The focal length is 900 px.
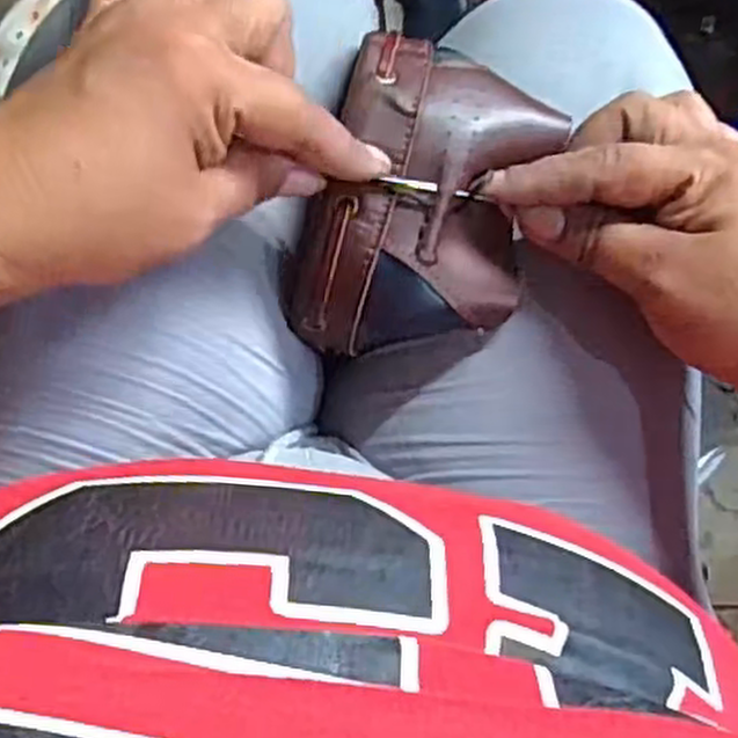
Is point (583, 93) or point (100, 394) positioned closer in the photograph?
point (100, 394)

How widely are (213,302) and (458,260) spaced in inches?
3.50

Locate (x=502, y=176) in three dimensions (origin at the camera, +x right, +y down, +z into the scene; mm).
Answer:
(46, -67, 312)

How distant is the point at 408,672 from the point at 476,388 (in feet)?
0.58

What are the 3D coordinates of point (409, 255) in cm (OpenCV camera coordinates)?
(1.4, -4.0, 31.5)

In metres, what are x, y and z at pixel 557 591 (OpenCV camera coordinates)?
(0.049, 0.057, 0.237)

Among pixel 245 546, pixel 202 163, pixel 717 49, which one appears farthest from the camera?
pixel 717 49

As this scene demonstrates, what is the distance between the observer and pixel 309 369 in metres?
0.36

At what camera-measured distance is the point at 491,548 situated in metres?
0.24

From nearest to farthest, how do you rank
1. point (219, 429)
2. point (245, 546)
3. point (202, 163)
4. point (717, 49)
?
point (245, 546) < point (202, 163) < point (219, 429) < point (717, 49)

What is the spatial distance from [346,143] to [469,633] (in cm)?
15.4

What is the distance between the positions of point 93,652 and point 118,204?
0.12 m

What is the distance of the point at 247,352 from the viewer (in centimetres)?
32.8

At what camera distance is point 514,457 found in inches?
13.79

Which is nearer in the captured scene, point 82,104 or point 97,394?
point 82,104

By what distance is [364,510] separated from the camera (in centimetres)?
23.8

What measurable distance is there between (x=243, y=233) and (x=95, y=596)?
150 millimetres

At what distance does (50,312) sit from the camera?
302 mm

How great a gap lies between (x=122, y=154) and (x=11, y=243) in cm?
3.8

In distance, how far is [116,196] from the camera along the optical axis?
240 millimetres

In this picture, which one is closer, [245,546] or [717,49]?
[245,546]

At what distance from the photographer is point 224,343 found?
321 millimetres

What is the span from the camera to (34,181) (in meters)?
0.23
